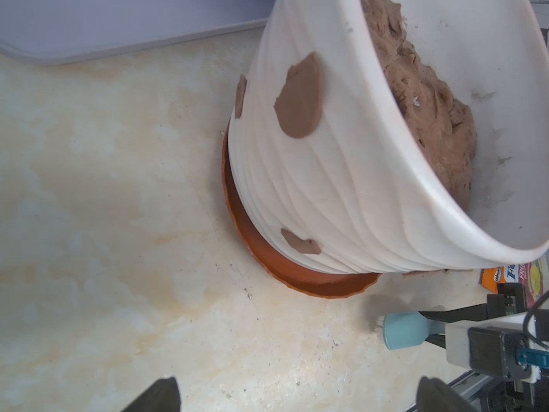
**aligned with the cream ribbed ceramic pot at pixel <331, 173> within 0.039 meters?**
No

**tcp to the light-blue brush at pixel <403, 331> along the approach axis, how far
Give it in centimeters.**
The light-blue brush at pixel <403, 331> lies ahead of the gripper tips, along the gripper axis, by 14.8 centimeters.

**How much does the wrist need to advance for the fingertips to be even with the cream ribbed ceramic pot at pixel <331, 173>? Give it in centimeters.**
The along-axis distance from the fingertips to the cream ribbed ceramic pot at pixel <331, 173> works out to 5.3 centimeters.

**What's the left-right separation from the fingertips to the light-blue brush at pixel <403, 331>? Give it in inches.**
Taken left-right from the claw, the light-blue brush at pixel <403, 331> is located 5.0 inches right.

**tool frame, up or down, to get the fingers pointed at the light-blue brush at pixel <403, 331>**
In the gripper frame, the vertical direction toward the light-blue brush at pixel <403, 331> is down.

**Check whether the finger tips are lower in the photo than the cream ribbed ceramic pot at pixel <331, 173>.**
Yes.

